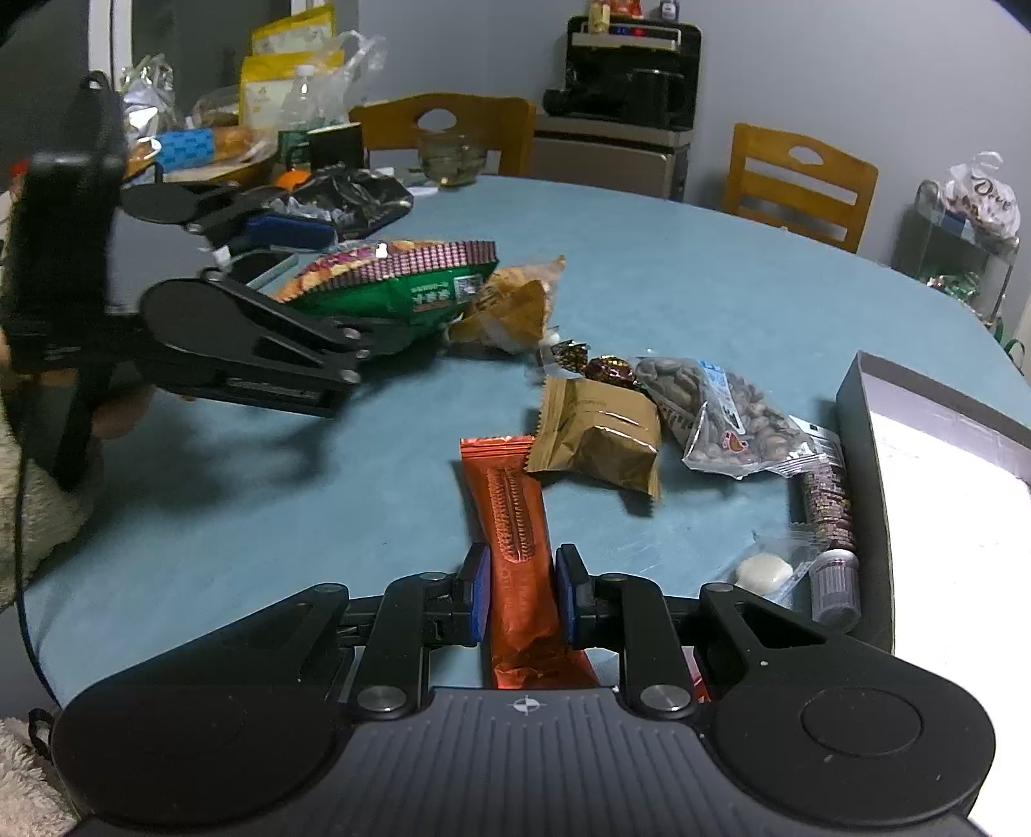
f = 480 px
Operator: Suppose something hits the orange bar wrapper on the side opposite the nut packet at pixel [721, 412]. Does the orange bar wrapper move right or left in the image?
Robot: Right.
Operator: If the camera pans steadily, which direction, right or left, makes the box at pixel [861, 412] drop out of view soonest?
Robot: Left.
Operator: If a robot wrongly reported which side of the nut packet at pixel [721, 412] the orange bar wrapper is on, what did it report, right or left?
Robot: Right.
